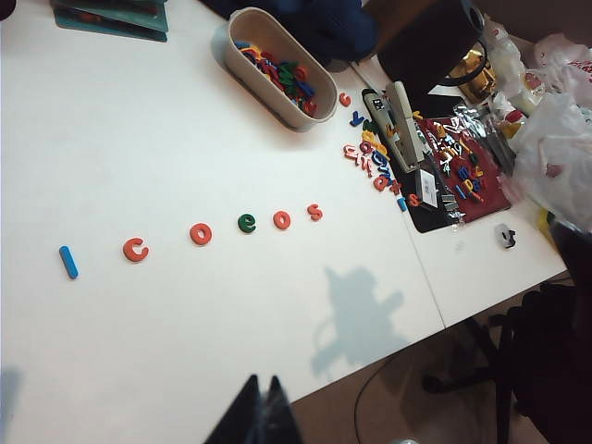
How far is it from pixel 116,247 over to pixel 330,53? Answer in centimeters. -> I get 46.2 cm.
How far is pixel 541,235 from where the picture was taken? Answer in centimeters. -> Approximately 99.8 cm.
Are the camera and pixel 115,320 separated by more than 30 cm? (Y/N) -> Y
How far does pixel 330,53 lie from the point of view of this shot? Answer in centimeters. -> Estimated at 68.6 cm.
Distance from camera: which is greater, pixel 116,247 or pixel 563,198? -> Pixel 563,198 is deeper.
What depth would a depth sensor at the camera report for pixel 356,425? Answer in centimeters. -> Somewhere near 146.9 cm.
